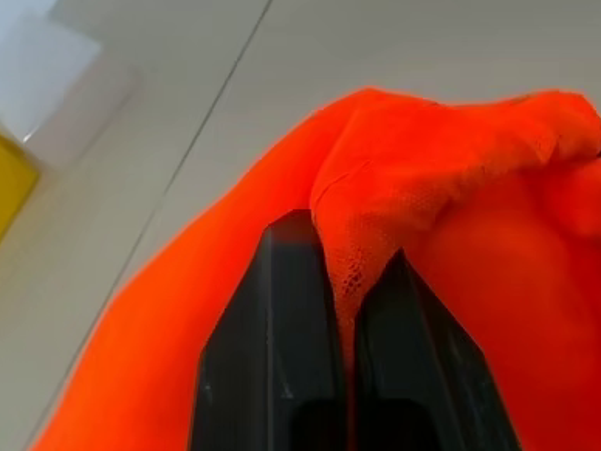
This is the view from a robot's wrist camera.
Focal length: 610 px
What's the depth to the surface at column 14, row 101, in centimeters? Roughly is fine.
40cm
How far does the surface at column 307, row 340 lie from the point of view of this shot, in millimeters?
66mm
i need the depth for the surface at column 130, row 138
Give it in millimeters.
343mm
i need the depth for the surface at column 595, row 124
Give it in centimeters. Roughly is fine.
10cm
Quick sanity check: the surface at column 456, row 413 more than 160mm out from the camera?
No
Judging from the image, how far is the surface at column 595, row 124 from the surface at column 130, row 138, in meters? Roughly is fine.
0.28m
